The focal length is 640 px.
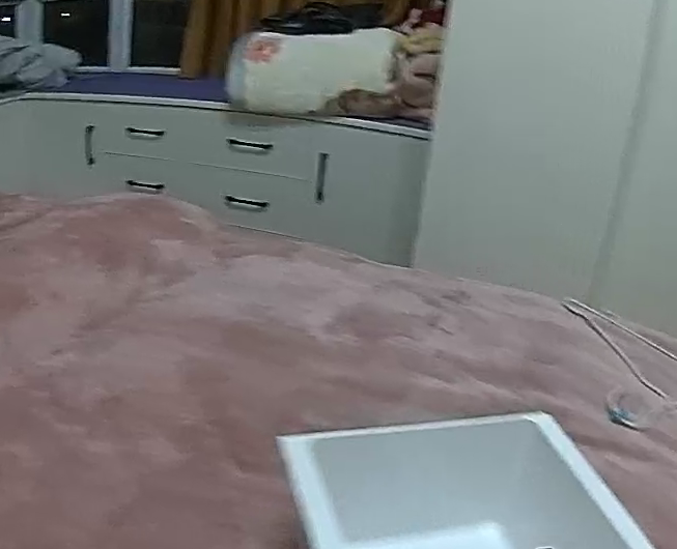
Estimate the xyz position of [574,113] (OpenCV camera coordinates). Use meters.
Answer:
(0.446, -0.322, 1.138)

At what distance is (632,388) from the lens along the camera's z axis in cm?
59.1

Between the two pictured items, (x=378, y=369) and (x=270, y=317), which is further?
(x=270, y=317)

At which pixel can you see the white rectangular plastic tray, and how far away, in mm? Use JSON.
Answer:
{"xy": [631, 536], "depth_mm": 301}

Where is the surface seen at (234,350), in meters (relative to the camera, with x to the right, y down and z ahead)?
(-0.097, 0.070, 0.587)

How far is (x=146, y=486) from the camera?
0.422m

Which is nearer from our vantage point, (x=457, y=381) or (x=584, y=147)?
(x=457, y=381)

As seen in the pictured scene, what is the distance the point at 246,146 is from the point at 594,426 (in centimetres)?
140.1

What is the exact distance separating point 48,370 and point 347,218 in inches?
48.79

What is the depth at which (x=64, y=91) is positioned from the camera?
194.7 cm

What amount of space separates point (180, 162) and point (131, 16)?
3.386 feet

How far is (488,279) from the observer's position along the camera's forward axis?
4.302ft

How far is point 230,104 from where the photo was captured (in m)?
1.670

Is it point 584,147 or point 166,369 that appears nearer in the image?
point 166,369

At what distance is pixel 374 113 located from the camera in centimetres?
159.9

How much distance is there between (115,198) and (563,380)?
0.599 metres

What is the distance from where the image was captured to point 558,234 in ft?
4.039

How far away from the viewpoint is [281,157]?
171.8 cm
